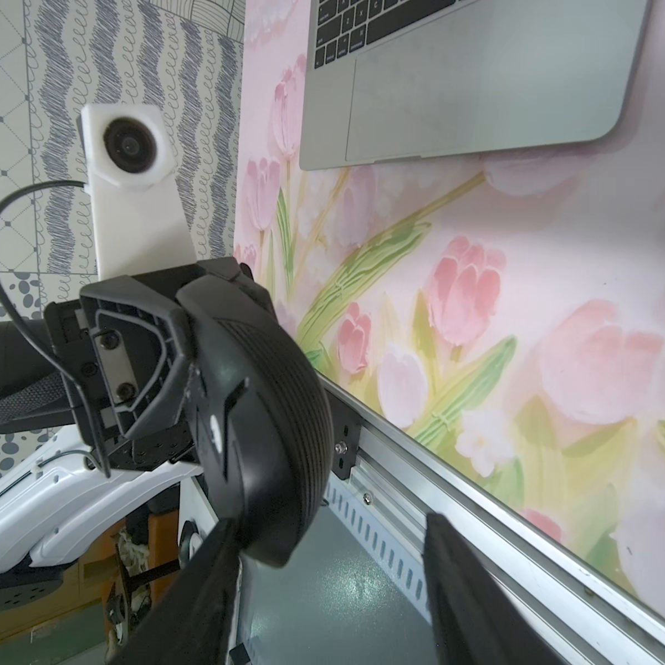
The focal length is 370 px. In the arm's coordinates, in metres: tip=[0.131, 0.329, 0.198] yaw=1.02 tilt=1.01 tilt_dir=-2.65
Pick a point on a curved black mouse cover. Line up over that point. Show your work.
Curved black mouse cover: pixel (257, 407)
Where the gripper would land: (330, 537)
Gap right in the image ≈ -0.006 m
Gap up in the image ≈ 0.033 m
Image right, in the arm's axes = (cos(yaw), sin(yaw)) = (cos(1.02), sin(1.02)) = (0.523, 0.852)
Image up, in the arm's axes = (-sin(yaw), cos(yaw)) = (-0.852, 0.523)
Move = gap right · image right + gap up · image up = -0.006 · (0.523, 0.852) + 0.033 · (-0.852, 0.523) = (-0.031, 0.012) m
Goal = tip + move = (0.131, 0.329) + (-0.031, 0.012) = (0.100, 0.341) m
Distance to move = √((-0.031)² + 0.012²) = 0.033 m
Lined up before moving (within 0.02 m)? 0.033 ≥ 0.02, so no
